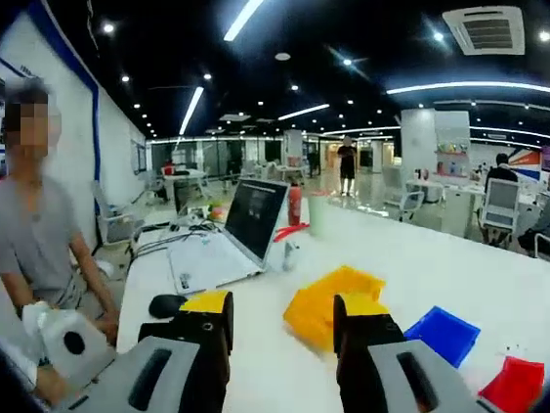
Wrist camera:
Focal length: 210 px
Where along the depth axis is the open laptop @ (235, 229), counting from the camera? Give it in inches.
Around 29.2 in.
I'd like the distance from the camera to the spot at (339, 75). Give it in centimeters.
301.0 cm or so.
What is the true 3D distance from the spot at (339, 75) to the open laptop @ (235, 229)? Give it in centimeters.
Roughly 354.7 cm.
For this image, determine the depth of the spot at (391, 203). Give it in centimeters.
Depth: 240.8 cm.
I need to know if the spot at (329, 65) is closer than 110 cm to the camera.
nope
